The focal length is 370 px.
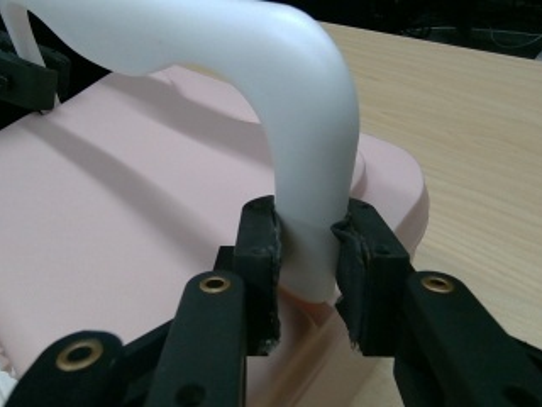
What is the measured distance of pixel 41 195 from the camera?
167mm

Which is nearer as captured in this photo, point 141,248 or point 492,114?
point 141,248

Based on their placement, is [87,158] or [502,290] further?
[502,290]

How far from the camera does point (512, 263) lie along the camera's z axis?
0.264 metres

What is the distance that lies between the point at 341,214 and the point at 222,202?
0.067 m

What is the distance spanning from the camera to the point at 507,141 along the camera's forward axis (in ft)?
1.133

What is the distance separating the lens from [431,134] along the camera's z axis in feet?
1.208

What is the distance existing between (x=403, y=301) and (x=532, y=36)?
79.05 inches

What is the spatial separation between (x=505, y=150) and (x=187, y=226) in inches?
12.86

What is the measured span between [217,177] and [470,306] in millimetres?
117

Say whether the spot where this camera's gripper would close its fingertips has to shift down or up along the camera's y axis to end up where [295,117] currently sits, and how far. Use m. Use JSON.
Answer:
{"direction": "up", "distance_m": 0.024}

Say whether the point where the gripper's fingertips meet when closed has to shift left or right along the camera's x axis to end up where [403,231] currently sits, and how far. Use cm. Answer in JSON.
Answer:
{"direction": "right", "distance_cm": 4.0}

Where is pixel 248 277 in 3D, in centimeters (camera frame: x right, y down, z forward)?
(-0.4, 1.4, 7.2)

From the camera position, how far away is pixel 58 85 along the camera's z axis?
0.212 metres

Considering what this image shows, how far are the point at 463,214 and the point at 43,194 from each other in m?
0.292

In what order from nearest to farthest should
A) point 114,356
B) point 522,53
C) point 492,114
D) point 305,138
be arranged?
point 114,356, point 305,138, point 492,114, point 522,53

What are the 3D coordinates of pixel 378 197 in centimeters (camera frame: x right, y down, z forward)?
(4.1, -0.2, 14.1)

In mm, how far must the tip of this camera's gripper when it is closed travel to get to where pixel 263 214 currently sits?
27

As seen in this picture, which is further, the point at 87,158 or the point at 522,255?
the point at 522,255

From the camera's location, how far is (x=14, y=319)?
0.112 meters

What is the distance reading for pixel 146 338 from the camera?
0.065 meters

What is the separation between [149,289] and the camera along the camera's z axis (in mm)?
112

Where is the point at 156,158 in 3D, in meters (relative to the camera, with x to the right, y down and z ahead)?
(-0.054, -0.021, 0.175)

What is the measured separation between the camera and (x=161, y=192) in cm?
15.9

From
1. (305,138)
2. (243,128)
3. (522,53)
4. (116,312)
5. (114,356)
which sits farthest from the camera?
(522,53)

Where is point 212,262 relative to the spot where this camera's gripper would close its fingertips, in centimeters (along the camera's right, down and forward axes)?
(-2.8, 1.2, 0.5)

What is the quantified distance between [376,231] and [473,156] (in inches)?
12.21
